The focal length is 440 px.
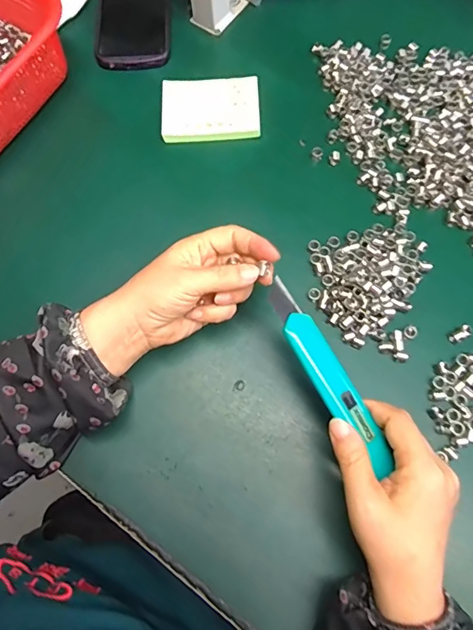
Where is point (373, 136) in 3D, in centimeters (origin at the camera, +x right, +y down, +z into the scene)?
(13.4, -17.5, 43.2)

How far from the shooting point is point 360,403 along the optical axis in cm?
30.0

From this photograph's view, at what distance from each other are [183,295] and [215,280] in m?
0.03

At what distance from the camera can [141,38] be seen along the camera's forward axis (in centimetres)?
48.0

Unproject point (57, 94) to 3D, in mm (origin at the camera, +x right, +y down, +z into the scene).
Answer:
(-189, -232, 467)

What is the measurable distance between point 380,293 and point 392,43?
0.968ft

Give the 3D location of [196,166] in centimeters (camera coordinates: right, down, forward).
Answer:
(-4.0, -14.9, 44.6)

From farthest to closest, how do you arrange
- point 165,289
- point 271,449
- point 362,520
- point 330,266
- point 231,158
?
1. point 231,158
2. point 330,266
3. point 271,449
4. point 165,289
5. point 362,520

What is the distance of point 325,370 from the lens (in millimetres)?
299

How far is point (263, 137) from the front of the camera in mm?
442

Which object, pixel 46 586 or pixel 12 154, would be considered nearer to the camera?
pixel 46 586

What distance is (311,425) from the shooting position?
35.2 centimetres

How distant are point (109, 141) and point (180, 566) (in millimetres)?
393

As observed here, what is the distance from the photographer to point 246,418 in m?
0.36

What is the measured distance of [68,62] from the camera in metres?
0.48

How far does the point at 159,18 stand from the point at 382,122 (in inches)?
10.70

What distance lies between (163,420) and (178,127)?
11.13 inches

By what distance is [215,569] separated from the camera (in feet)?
1.06

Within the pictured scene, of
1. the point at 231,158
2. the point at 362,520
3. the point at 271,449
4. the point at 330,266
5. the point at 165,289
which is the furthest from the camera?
the point at 231,158

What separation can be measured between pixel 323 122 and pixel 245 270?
0.22 metres

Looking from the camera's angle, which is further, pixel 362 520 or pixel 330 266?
pixel 330 266

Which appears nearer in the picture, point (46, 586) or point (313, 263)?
point (46, 586)

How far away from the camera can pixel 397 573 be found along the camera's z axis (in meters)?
0.25
